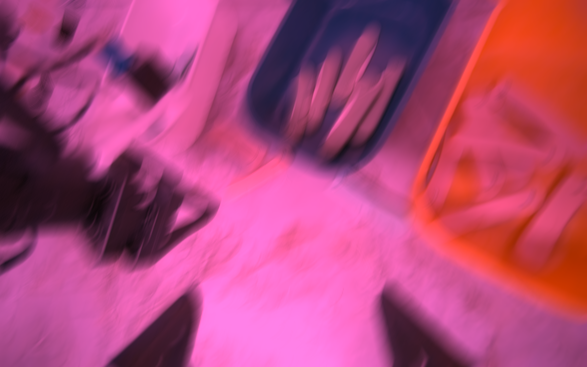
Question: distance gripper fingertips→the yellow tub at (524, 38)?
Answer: About 33.7 centimetres

